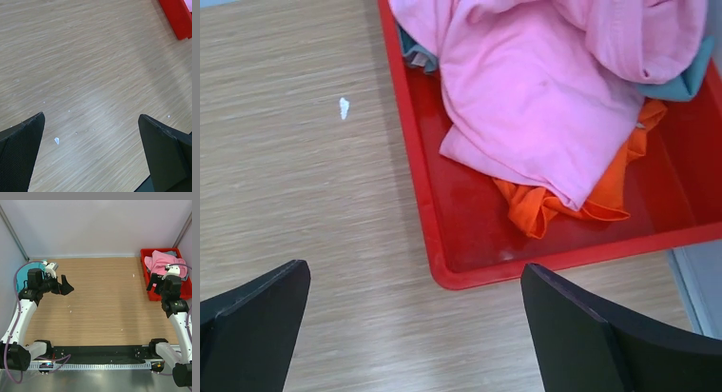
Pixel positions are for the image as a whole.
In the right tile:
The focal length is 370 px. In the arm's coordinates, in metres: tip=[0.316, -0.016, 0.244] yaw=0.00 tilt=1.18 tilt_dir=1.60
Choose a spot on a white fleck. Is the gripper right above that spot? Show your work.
White fleck: at (344, 106)
Going straight down, the gripper lands at: (432, 315)
Error right in the picture: about -0.101 m
Error up in the picture: about 0.235 m
Picture right, in the arm's axes = (cos(yaw), sin(yaw)) = (cos(0.00), sin(0.00)) = (1.000, 0.000)
Picture up, in the arm's axes = (-sin(yaw), cos(yaw)) = (0.000, 1.000)
Move = error right * picture right + error up * picture up = -0.101 * (1.000, 0.000) + 0.235 * (0.000, 1.000) = (-0.101, 0.235) m
Goal = tip + move = (0.316, -0.016) + (-0.101, 0.235) = (0.215, 0.219) m
Length of the move = sqrt((-0.101)^2 + 0.235^2) = 0.256 m
Lined up (within 0.02 m)? 0.256 >= 0.02, so no
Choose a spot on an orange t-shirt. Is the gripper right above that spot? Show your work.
Orange t-shirt: at (559, 206)
Going straight down, the gripper lands at: (432, 315)
Error right in the picture: about 0.122 m
Error up in the picture: about 0.097 m
Picture right, in the arm's axes = (cos(yaw), sin(yaw)) = (cos(0.00), sin(0.00)) = (1.000, 0.000)
Picture up, in the arm's axes = (-sin(yaw), cos(yaw)) = (0.000, 1.000)
Move = error right * picture right + error up * picture up = 0.122 * (1.000, 0.000) + 0.097 * (0.000, 1.000) = (0.122, 0.097) m
Goal = tip + move = (0.316, -0.016) + (0.122, 0.097) = (0.438, 0.081) m
Length of the move = sqrt(0.122^2 + 0.097^2) = 0.156 m
Lined up (within 0.02 m)? 0.156 >= 0.02, so no
